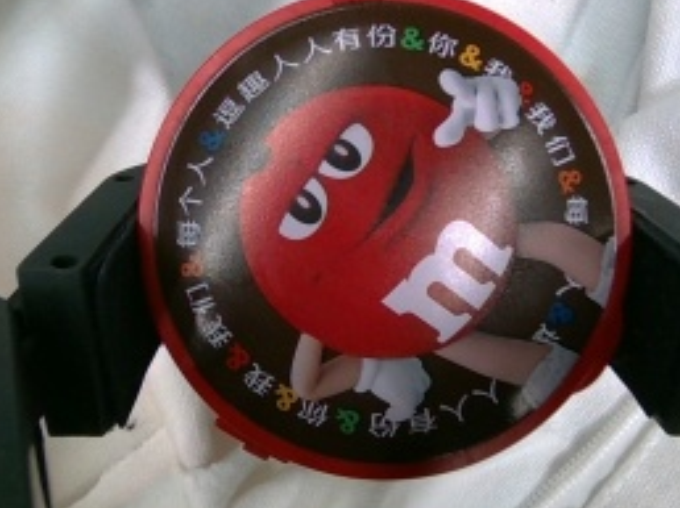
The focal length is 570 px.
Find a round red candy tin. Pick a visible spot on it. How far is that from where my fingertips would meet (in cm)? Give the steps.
Where the fingertips would meet: pixel (383, 210), depth: about 11.2 cm
Round red candy tin: pixel (383, 217), depth: about 6.7 cm
Ahead = object depth - fingertip depth = 6.7 - 11.2 = -4.5 cm
Right of the fingertips: about -0.4 cm
Down from the fingertips: about 0.0 cm
Total distance = sqrt(ahead^2 + right^2 + down^2) = sqrt((-4.5)^2 + (-0.4)^2 + 0.0^2) = 4.5 cm
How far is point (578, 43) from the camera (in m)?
0.154
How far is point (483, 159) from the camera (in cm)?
6.7
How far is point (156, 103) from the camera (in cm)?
13.0
